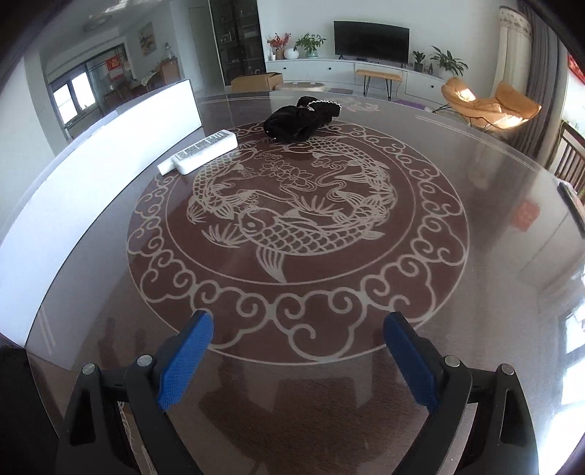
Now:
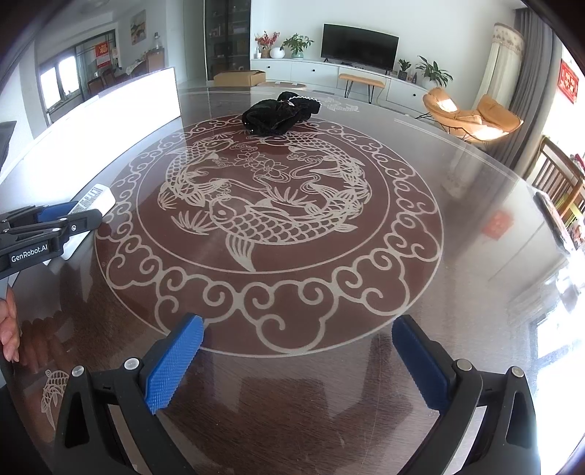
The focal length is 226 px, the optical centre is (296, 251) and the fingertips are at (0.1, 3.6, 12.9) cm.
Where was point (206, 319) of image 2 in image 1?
[240, 330]
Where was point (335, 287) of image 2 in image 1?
[363, 295]
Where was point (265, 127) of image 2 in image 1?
[287, 135]
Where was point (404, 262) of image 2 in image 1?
[431, 267]
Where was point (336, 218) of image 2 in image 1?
[364, 225]
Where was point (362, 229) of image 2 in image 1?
[389, 236]
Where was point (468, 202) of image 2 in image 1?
[493, 199]
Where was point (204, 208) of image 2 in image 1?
[234, 221]
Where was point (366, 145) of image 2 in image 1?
[389, 146]
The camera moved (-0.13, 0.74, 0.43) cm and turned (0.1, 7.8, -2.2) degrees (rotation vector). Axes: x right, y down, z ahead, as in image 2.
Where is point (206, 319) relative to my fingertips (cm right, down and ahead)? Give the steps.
In image 1: (240, 330)
Lens distortion: small
With the camera's turn undone = (240, 330) rotated by (-0.1, -7.8, 2.2) degrees = (203, 331)
Disparity in y = 331 − 319 = 12 px
Pixels from centre = 331 − 251 = 80 px
Depth = (focal length × move down − pixels from centre × move ahead) ÷ disparity = (226 × 0.74 − 80 × 0.43) ÷ 12 = (167.24 − 34.4) ÷ 12 = 132.84 ÷ 12 = 11.1 cm
Right of the camera ≈ -4.9 cm
Down from the camera ≈ 3.7 cm
Offset = (right, down, depth) − fingertips = (-4.9, 3.7, 11.1) − (0.1, 3.6, 12.9) = (-5.0, 0.1, -1.8) cm
If I closed now, would that point be between the fingertips? maybe
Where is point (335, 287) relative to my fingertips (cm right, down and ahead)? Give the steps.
In image 1: (363, 295)
Lens distortion: small
With the camera's turn undone = (363, 295) rotated by (-0.1, -7.8, 2.2) degrees = (329, 296)
Disparity in y = 296 − 287 = 9 px, too small to triangulate
Depth ≈ 13.4 cm
Right of the camera = (x − centre x) × depth ÷ focal length = (335 − 296) × 13.4 ÷ 226 = 2.3 cm
Down from the camera = (y − centre y) × depth ÷ focal length = (287 − 251) × 13.4 ÷ 226 = 2.1 cm
Offset = (right, down, depth) − fingertips = (2.3, 2.1, 13.4) − (0.1, 3.6, 12.9) = (2.2, -1.5, 0.5) cm
If I closed now, would that point be between the fingertips? maybe
